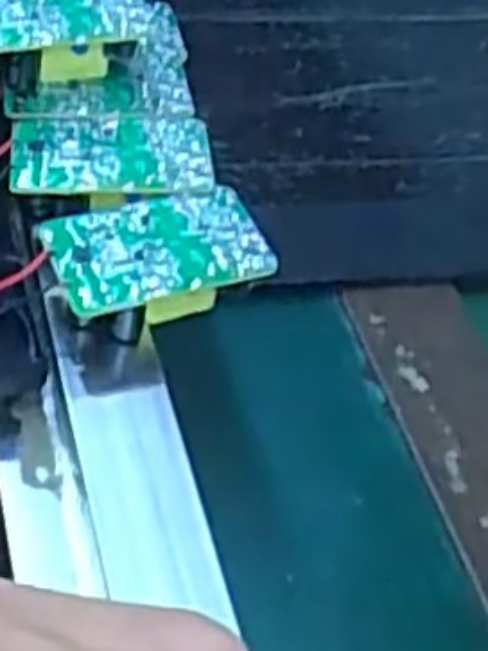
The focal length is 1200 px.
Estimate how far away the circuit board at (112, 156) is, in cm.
38.4
